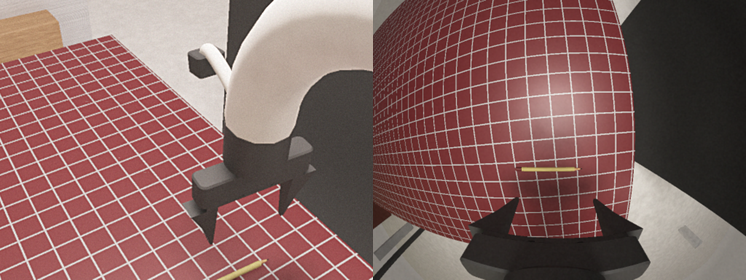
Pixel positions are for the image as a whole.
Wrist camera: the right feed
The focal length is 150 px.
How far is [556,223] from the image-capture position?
26.7 centimetres

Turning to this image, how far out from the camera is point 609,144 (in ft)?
0.800

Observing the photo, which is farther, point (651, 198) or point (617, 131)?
point (651, 198)

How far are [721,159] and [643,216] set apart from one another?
1.052 metres

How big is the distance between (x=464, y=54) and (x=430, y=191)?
330 millimetres

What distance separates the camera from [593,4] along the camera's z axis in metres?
0.199

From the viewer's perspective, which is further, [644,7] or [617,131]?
[644,7]

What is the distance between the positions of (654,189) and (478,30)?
140.6cm

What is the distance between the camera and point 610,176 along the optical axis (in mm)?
254

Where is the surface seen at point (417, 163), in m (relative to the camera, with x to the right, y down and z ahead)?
(-0.357, 0.059, 0.239)

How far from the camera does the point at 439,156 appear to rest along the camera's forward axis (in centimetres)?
23.8

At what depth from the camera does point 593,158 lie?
24.7 centimetres

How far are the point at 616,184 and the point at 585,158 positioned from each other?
0.276ft

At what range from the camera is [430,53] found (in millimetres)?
199

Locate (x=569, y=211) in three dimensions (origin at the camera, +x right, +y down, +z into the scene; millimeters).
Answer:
(19, 139, 263)

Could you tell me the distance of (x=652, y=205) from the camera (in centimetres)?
103.1

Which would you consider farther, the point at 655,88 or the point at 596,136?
the point at 655,88

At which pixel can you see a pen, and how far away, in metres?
(546, 168), 0.241 metres
